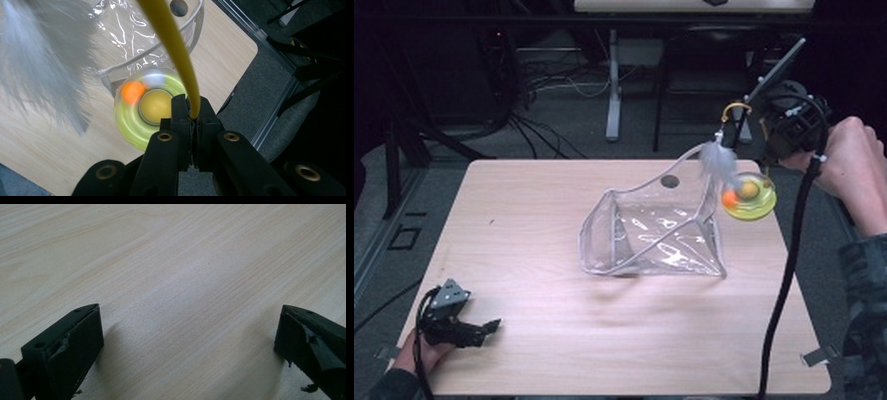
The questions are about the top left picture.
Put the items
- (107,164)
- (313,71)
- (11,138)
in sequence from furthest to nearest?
(313,71) → (11,138) → (107,164)

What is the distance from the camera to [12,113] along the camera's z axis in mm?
355

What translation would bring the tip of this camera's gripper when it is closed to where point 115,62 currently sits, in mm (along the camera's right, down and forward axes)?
(-141, -92, 300)

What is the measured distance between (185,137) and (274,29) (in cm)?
158.6

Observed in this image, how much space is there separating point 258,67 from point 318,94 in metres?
0.58

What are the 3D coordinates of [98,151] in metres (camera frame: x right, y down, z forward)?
(-0.163, 0.117, 0.389)

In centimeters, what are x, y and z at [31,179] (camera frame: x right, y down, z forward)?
(-28.5, 16.5, 35.6)

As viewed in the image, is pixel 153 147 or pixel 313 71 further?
pixel 313 71

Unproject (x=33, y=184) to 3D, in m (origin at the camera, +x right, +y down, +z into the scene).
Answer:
(-0.292, 0.181, 0.371)

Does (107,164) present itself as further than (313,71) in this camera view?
No

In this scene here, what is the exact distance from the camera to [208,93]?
18.37 inches

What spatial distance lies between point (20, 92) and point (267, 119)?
1.39 meters

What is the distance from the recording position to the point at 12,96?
1.173ft

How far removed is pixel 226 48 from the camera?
1.608ft

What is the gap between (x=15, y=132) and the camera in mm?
355

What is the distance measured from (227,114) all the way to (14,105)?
111.1 cm

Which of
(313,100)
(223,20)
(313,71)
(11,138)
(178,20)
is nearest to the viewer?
(11,138)

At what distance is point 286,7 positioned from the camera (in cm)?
139.1

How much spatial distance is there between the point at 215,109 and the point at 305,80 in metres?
1.26

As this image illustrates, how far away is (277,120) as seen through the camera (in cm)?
131.0

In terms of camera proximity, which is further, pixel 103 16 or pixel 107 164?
pixel 103 16

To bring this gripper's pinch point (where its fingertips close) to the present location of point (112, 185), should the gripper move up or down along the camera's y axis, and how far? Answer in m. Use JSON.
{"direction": "down", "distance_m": 0.017}

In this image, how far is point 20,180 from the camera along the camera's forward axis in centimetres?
36.9

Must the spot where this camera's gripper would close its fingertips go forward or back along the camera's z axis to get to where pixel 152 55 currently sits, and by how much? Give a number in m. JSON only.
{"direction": "forward", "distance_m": 0.322}

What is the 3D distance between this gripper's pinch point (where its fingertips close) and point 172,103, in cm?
1.0

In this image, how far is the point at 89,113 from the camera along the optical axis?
390 mm
